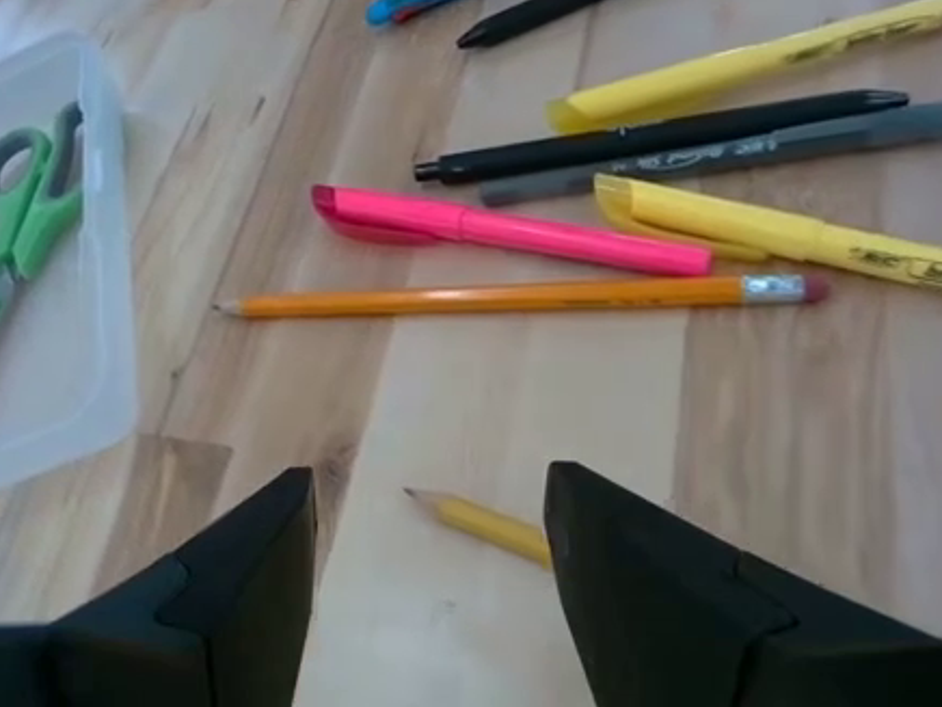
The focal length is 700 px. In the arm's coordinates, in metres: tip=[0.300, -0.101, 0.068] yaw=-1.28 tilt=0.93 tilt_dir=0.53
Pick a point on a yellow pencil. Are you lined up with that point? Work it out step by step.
Yellow pencil: at (485, 526)
Spot straight below the gripper: (511, 613)
Offset right in the image ≈ -0.005 m
Offset up in the image ≈ 0.022 m
Image right, in the arm's axes = (cos(yaw), sin(yaw)) = (cos(-1.28), sin(-1.28)) = (0.287, -0.958)
Image up, in the arm's axes = (-sin(yaw), cos(yaw)) = (0.958, 0.287)
Move = offset right · image right + offset up · image up = -0.005 · (0.287, -0.958) + 0.022 · (0.958, 0.287) = (0.020, 0.011) m
New position = tip + move = (0.300, -0.101) + (0.020, 0.011) = (0.320, -0.090) m
Distance to move = √(0.020² + 0.011²) = 0.023 m
Lined up (within 0.02 m)? 0.023 ≥ 0.02, so no
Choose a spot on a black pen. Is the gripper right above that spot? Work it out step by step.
Black pen: at (662, 139)
Spot straight below the gripper: (511, 613)
Offset right in the image ≈ 0.062 m
Offset up in the image ≈ 0.135 m
Image right, in the arm's axes = (cos(yaw), sin(yaw)) = (cos(-1.28), sin(-1.28)) = (0.287, -0.958)
Image up, in the arm's axes = (-sin(yaw), cos(yaw)) = (0.958, 0.287)
Move = offset right · image right + offset up · image up = 0.062 · (0.287, -0.958) + 0.135 · (0.958, 0.287) = (0.147, -0.021) m
New position = tip + move = (0.300, -0.101) + (0.147, -0.021) = (0.447, -0.122) m
Distance to move = √(0.147² + (-0.021)²) = 0.148 m
Lined up (within 0.02 m)? 0.148 ≥ 0.02, so no
